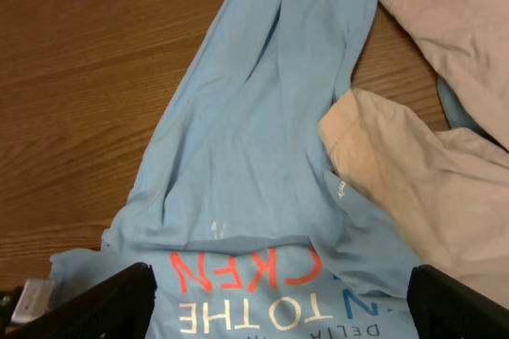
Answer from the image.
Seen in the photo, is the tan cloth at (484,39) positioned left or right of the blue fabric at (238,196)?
right
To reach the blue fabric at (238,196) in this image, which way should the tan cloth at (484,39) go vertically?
down
